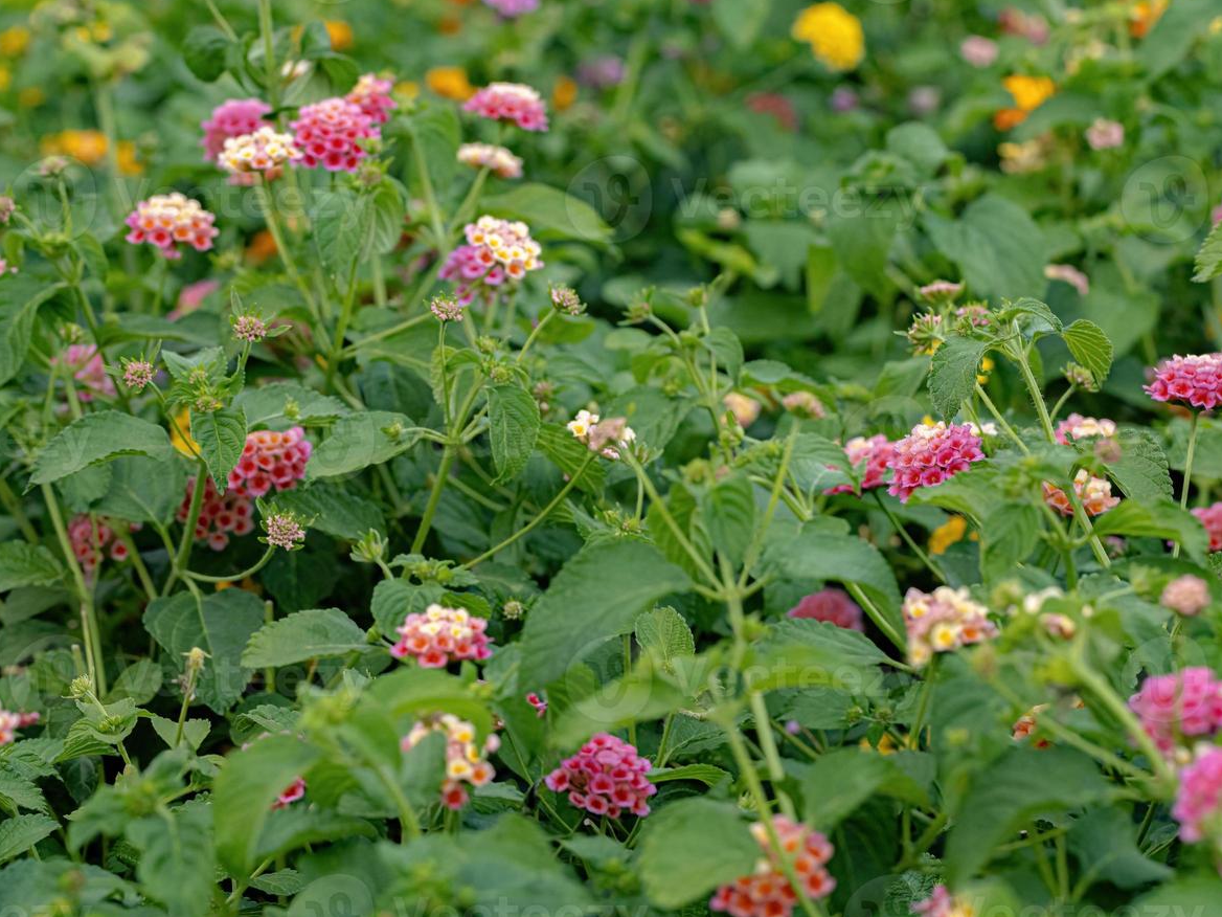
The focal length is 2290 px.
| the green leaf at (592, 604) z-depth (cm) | 65.2 |
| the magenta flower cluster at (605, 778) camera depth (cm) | 68.9 |
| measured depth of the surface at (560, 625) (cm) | 65.2 |
